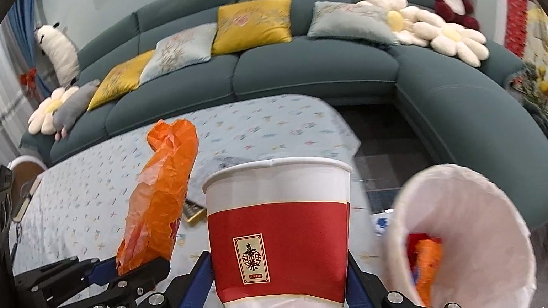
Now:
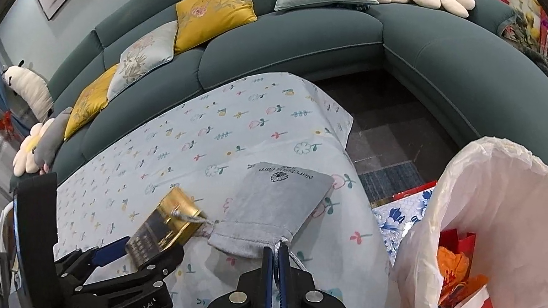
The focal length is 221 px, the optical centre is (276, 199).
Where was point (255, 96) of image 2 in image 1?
[292, 113]
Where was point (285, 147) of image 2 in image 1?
[314, 152]
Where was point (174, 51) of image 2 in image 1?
[211, 52]
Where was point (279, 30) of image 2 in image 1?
[309, 56]
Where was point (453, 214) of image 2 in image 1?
[420, 217]
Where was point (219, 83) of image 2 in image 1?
[250, 92]
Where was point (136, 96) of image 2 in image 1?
[170, 85]
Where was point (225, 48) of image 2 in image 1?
[260, 62]
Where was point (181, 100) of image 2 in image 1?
[213, 99]
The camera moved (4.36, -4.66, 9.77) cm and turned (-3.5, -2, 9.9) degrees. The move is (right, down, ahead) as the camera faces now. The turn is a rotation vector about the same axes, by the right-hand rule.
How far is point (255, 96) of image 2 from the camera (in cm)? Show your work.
In image 1: (292, 113)
Lens distortion: too large to triangulate
Depth by eye ≈ 28.8 cm
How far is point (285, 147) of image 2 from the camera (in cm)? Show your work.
In image 1: (314, 152)
Lens distortion: small
Without the rotation = (314, 152) rotated by (3.5, 2, -9.9) degrees = (313, 131)
Disparity in x = 313 - 285 = 28 px
Pixels from centre = 313 - 276 = 37 px
Depth = (focal length * move right - pixels from centre * move ahead) / disparity = (221 * 4.36 - 37 * 9.77) / 28 = (963.56 - 361.49) / 28 = 602.07 / 28 = 21.5 cm
